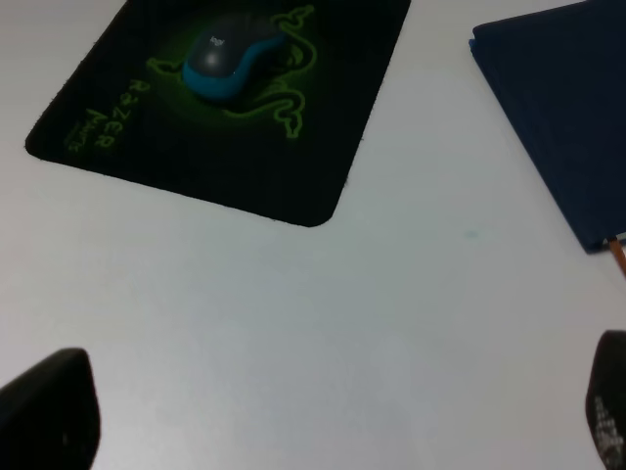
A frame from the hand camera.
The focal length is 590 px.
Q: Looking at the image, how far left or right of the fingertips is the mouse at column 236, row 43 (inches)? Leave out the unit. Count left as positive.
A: 2.5
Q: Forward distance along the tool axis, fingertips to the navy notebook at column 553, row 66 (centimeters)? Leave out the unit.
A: 37.2
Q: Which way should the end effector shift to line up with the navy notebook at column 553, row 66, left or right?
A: right
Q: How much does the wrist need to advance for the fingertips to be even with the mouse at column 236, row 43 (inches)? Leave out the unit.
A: 14.7
